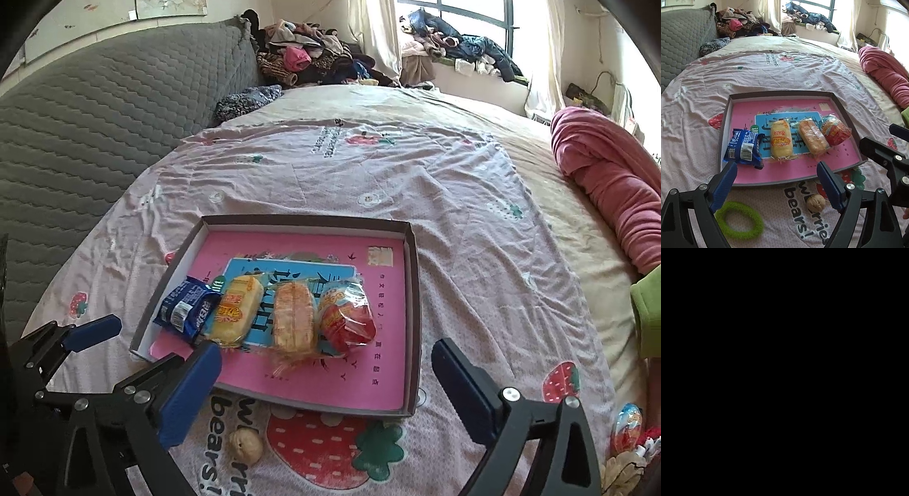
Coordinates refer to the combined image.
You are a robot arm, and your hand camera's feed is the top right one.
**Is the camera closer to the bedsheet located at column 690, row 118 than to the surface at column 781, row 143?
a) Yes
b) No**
b) No

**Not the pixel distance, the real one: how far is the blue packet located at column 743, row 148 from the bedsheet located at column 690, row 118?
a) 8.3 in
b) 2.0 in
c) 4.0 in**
a) 8.3 in

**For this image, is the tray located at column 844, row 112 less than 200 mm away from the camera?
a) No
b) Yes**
a) No

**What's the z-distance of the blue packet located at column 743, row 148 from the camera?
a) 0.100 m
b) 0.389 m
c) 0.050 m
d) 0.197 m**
d) 0.197 m

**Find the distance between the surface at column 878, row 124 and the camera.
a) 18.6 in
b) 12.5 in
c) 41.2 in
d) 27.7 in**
b) 12.5 in

